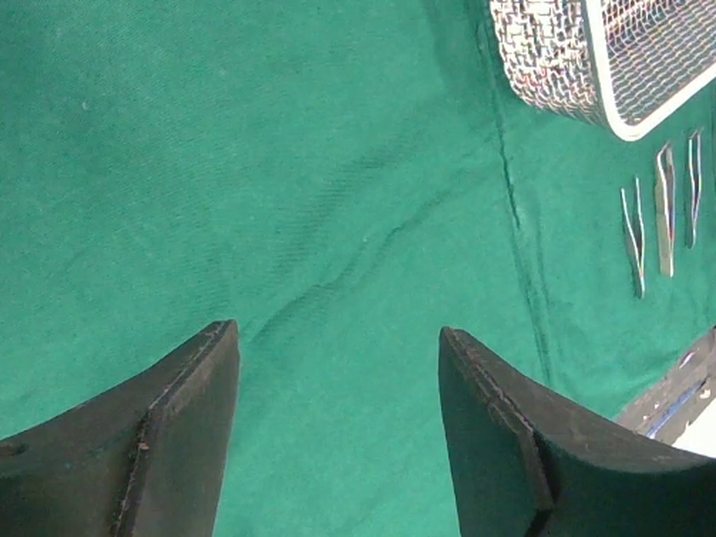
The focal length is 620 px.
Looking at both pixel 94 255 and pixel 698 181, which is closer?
pixel 94 255

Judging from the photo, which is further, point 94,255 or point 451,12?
point 451,12

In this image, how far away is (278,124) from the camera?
0.849ft

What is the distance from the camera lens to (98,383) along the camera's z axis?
0.25m

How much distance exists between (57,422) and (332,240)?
21.3 centimetres

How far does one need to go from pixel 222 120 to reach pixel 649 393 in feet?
1.49

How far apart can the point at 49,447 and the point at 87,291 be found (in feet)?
0.59

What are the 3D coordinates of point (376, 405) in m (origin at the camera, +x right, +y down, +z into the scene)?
(0.010, 0.077, 0.349)

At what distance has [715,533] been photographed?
44mm

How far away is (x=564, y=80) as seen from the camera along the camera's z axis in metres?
0.28

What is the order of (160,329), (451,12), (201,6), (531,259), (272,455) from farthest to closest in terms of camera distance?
(531,259), (272,455), (451,12), (160,329), (201,6)

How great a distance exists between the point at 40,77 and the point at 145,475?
174 millimetres

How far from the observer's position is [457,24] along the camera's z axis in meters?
0.29

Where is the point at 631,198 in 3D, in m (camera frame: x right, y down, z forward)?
(0.186, -0.047, 0.420)

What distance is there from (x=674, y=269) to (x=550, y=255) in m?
0.16

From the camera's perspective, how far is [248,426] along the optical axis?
0.30 m

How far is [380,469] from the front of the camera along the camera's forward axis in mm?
369

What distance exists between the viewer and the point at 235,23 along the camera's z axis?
0.771 ft

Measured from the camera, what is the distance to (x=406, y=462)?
0.38 meters

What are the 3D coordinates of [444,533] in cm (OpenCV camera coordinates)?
(6.0, 18.4, 43.0)

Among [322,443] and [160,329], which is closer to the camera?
[160,329]

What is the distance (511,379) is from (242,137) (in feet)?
0.59

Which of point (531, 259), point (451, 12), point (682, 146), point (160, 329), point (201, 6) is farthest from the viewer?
point (682, 146)
